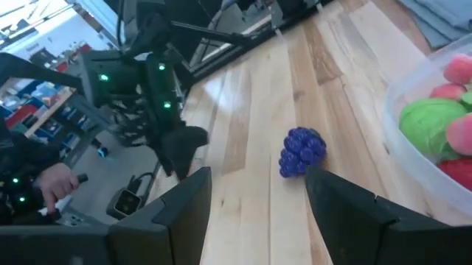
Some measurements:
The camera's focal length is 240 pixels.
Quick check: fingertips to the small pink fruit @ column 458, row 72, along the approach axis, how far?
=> approximately 11.8 centimeters
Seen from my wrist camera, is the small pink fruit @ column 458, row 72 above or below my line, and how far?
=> up 3.3 centimeters
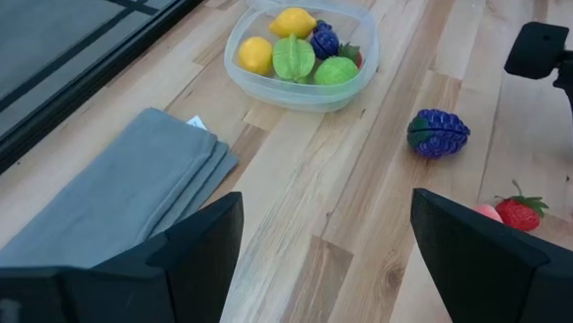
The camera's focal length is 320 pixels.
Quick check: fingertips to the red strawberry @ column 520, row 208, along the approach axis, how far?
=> approximately 14.1 centimeters
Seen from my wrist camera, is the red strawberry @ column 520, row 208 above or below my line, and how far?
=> down 8.5 centimeters
